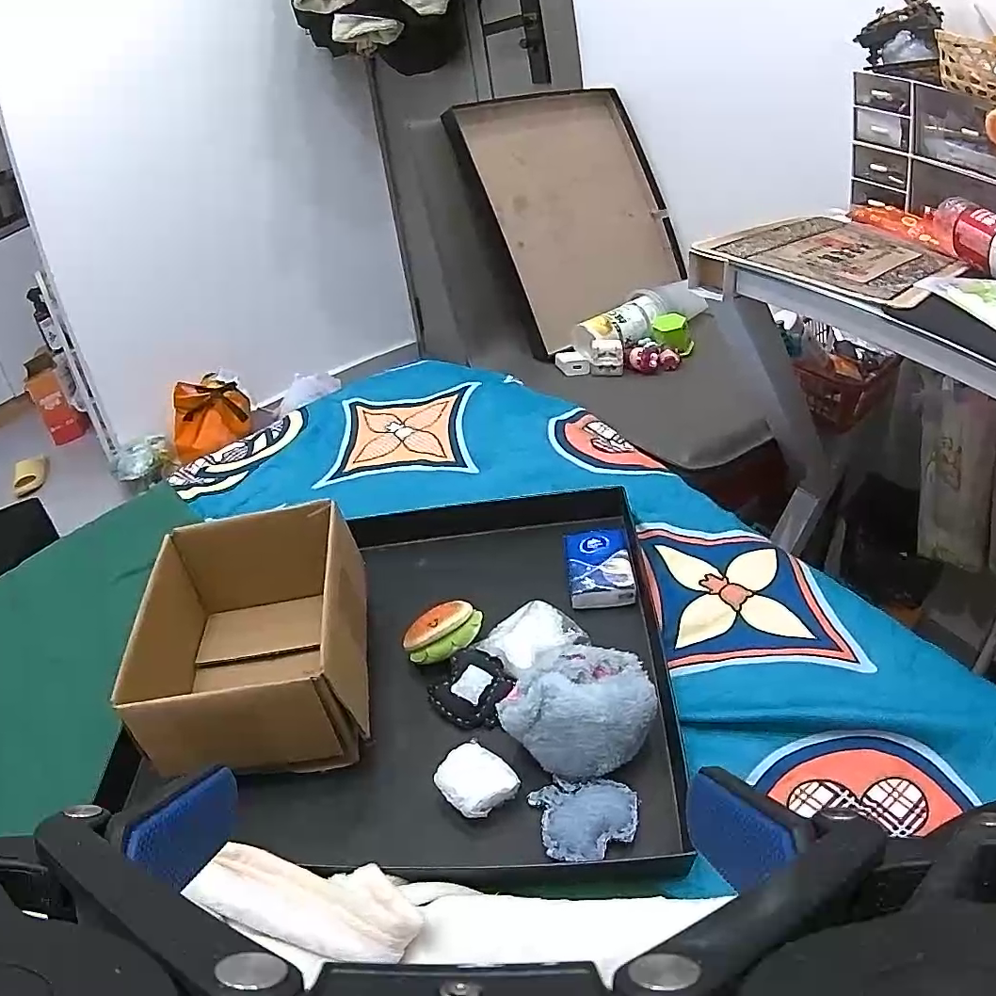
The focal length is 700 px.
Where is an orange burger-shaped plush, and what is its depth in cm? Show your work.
Position in the image: (447, 627)
Opposite edges: (408, 654), (474, 610)
Size in the image = √((474 − 408)² + (654 − 610)²) = 79 px
Real size ≈ 6.0 cm
Depth = focal length × real size ÷ size in the image = 700 × 6.0 ÷ 79 = 53.2 cm
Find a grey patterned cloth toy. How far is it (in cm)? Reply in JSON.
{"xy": [583, 712], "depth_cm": 41.9}
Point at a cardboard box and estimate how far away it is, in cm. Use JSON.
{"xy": [243, 665], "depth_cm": 57.0}
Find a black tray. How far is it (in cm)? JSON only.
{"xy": [379, 810], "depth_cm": 46.0}
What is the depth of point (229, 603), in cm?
61.5
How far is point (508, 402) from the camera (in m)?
0.830
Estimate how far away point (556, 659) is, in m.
0.447
